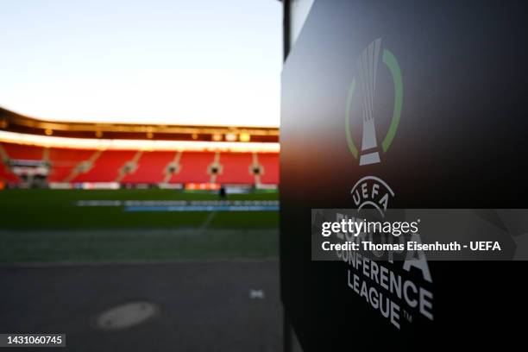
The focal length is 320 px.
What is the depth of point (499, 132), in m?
0.760
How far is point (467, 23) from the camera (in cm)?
80.7
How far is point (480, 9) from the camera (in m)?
0.785
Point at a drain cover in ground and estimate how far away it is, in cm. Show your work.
Pixel: (126, 315)
Opposite edges: (95, 323), (158, 308)
Apparent size = sqrt((158 - 95)^2 + (323 - 308)^2) = 65 px
Physical size: about 60.0 cm
Distance from the camera = focal length * physical size / apparent size = 320 * 60.0 / 65 = 295.4 cm
